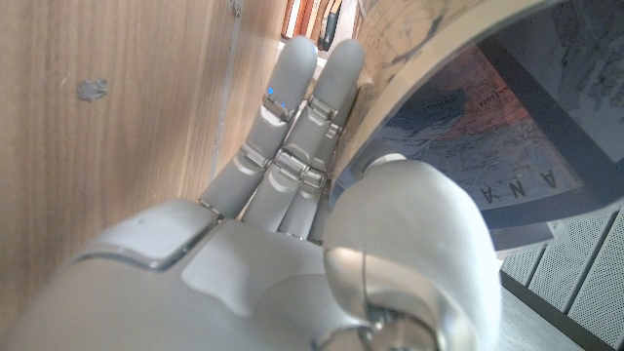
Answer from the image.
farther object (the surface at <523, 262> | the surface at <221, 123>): The surface at <523, 262>.
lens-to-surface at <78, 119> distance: 15.4 cm.
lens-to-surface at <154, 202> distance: 25.5 cm.
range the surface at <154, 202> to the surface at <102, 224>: 6.2 cm.
